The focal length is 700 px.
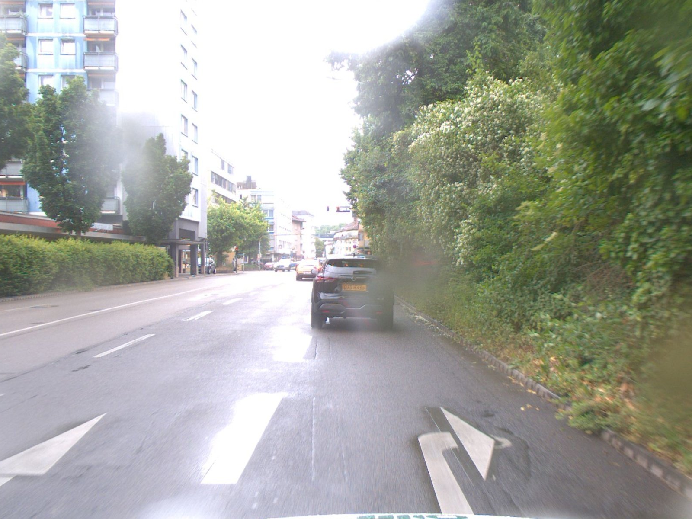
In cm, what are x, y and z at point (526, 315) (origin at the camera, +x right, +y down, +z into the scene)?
(288, 85, 1101)

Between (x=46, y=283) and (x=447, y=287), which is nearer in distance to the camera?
(x=447, y=287)

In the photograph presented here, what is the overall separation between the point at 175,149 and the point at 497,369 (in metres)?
51.1

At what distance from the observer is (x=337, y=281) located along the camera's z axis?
14486 millimetres

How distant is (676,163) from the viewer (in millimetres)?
5395

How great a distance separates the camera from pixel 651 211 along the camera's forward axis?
19.9 feet

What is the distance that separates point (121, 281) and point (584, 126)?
38.7 meters

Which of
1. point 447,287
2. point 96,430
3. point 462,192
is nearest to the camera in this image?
point 96,430

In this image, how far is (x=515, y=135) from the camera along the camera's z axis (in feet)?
48.4

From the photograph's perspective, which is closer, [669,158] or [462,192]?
[669,158]

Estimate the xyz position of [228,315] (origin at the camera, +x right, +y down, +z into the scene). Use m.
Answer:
(-3.09, 1.42, 18.59)

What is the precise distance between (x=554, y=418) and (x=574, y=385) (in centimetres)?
62

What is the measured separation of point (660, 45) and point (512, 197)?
7.88 metres

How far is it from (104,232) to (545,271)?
1855 inches

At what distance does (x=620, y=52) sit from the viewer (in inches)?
234

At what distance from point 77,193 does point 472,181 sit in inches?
1145

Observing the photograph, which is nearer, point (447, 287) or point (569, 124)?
point (569, 124)

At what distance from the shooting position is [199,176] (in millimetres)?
64231

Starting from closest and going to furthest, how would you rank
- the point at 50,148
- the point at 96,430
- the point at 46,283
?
the point at 96,430 → the point at 46,283 → the point at 50,148

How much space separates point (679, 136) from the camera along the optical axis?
16.9 ft

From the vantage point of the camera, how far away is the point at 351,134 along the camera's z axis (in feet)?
178

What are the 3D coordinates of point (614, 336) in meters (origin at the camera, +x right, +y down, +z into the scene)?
(2.71, 0.74, 6.95)

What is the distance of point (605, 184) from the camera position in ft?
22.4
